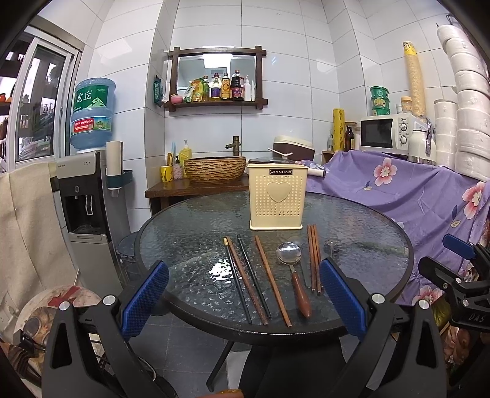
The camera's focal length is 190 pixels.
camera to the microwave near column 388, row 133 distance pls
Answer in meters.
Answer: 0.812 meters
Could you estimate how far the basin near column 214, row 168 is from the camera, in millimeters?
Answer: 986 millimeters
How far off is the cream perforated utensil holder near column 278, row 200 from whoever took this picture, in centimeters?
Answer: 43.6 centimeters
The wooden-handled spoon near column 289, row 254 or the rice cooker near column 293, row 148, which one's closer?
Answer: the wooden-handled spoon
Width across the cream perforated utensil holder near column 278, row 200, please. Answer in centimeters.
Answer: 13.1 centimeters
